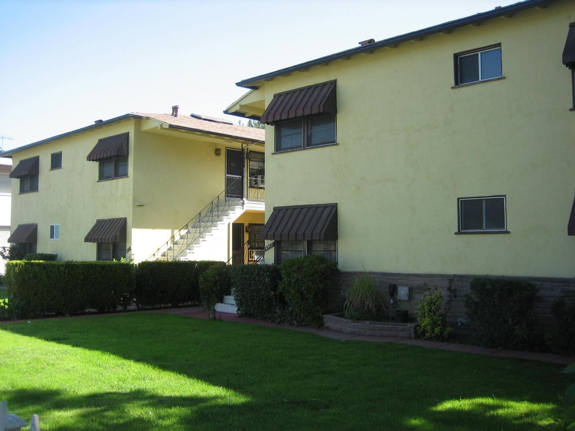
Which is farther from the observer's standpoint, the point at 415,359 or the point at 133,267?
the point at 133,267

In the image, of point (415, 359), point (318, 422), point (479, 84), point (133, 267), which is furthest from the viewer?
point (133, 267)

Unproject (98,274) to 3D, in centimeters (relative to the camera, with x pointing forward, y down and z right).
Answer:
(1584, 165, -528)

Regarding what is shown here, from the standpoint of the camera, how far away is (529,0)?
10.5 meters

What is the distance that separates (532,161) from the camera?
34.8ft

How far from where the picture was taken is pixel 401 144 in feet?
41.6

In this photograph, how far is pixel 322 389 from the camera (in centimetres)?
715

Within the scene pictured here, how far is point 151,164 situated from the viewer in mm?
20797

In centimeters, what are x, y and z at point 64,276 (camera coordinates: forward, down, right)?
(1538, 165, -604)

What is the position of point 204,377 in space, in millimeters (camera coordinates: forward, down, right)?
(7734, 2210, -1131)

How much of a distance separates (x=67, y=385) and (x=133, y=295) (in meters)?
9.64

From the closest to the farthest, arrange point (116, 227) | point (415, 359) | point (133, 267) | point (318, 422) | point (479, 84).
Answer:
point (318, 422) < point (415, 359) < point (479, 84) < point (133, 267) < point (116, 227)

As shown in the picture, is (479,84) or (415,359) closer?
(415,359)

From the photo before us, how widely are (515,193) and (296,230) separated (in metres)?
5.23

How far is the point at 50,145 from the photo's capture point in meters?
25.4

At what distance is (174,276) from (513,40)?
1149 cm

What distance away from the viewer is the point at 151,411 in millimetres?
6191

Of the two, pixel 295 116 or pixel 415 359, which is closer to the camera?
pixel 415 359

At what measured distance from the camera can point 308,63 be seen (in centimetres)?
1416

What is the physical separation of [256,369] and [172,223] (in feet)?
45.5

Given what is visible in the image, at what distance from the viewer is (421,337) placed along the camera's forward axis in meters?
11.2

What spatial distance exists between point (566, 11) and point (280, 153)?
7.42 meters

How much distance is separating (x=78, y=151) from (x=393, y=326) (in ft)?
55.3
